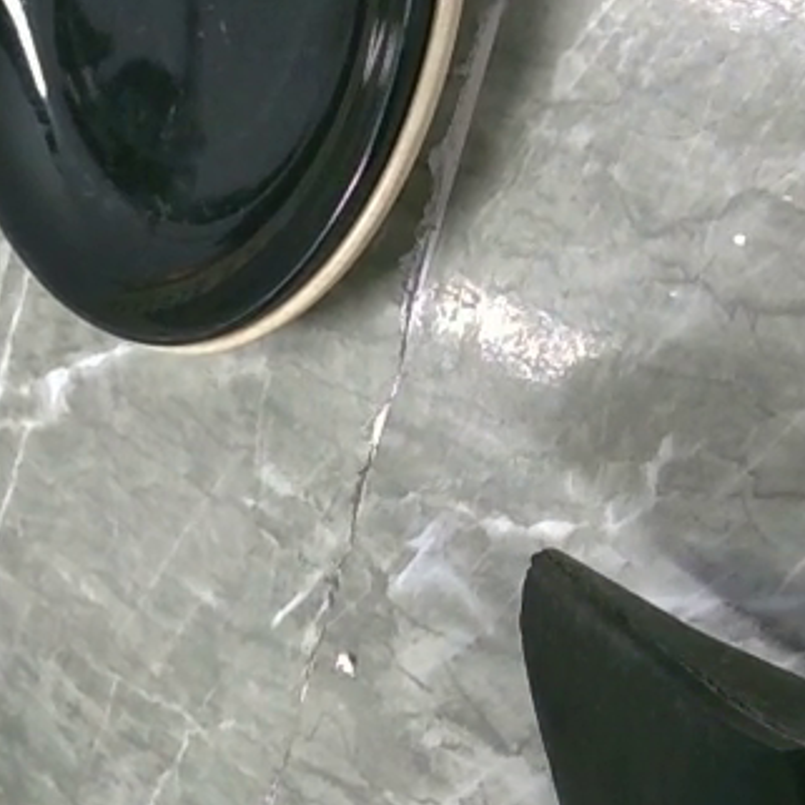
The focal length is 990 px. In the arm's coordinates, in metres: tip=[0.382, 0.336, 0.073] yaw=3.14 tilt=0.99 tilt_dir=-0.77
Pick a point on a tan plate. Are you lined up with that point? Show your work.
Tan plate: pixel (417, 131)
Where the gripper would land if lowered straight down: (462, 494)
Offset right in the image ≈ 0.003 m
Offset up in the image ≈ 0.064 m
Image right, in the arm's axes = (cos(yaw), sin(yaw)) = (cos(3.14), sin(3.14)) = (-1.000, 0.002)
Image up, in the arm's axes = (-sin(yaw), cos(yaw)) = (-0.002, -1.000)
Move = offset right × image right + offset up × image up = 0.003 × (-1.000, 0.002) + 0.064 × (-0.002, -1.000) = (-0.003, -0.064) m
New position = tip + move = (0.382, 0.336) + (-0.003, -0.064) = (0.379, 0.272) m
Length of the move = √((-0.003)² + (-0.064)²) = 0.064 m
Lined up (within 0.02 m)? 0.064 ≥ 0.02, so no
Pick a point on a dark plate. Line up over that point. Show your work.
Dark plate: pixel (184, 31)
Where the gripper would land if lowered straight down: (462, 494)
Offset right in the image ≈ -0.061 m
Offset up in the image ≈ 0.086 m
Image right, in the arm's axes = (cos(yaw), sin(yaw)) = (cos(3.14), sin(3.14)) = (-1.000, 0.002)
Image up, in the arm's axes = (-sin(yaw), cos(yaw)) = (-0.002, -1.000)
Move = offset right × image right + offset up × image up = -0.061 × (-1.000, 0.002) + 0.086 × (-0.002, -1.000) = (0.061, -0.086) m
New position = tip + move = (0.382, 0.336) + (0.061, -0.086) = (0.443, 0.250) m
Length of the move = √(0.061² + (-0.086)²) = 0.105 m
Lined up before the move (within 0.02 m)? 0.105 ≥ 0.02, so no
